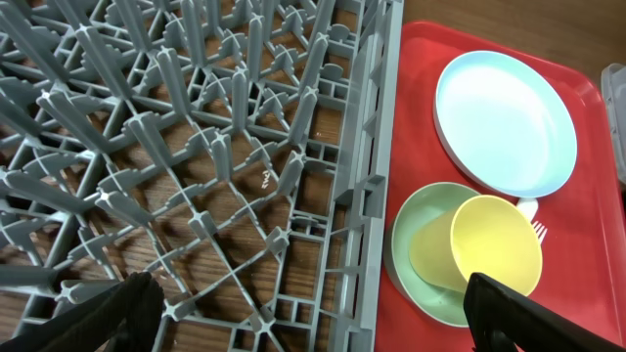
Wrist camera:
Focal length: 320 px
Estimate the distance from the camera to the grey rack at (101, 58). In inches, please. Reply in plain English.
About 9.0 inches from the camera.
I need to line up with the plate at (503, 120). How far sideways in inches? Reply in plain English.
It comes to 9.0 inches right.
I'm trying to aim at the grey rack at (101, 58) — tell me the sideways and up/down shift. In inches, please. Reply in plain English.
Just 6.1 inches left and 1.9 inches up.
What forward distance along the tool axis separates the fingertips from the green bowl at (442, 196) in inches? Reply in plain English.
Estimated 7.4 inches.
How much lateral travel brings the tool tip in line with the cup at (479, 240) in inches? Reply in plain English.
Should be 5.7 inches right.
How far must the end effector move forward until its tips are level with the cup at (479, 240) in inches? Reply in plain English.
Around 5.9 inches forward.
sideways move needed to align with the green bowl at (442, 196) in inches? Reply in plain English.
Roughly 4.8 inches right for the green bowl at (442, 196).
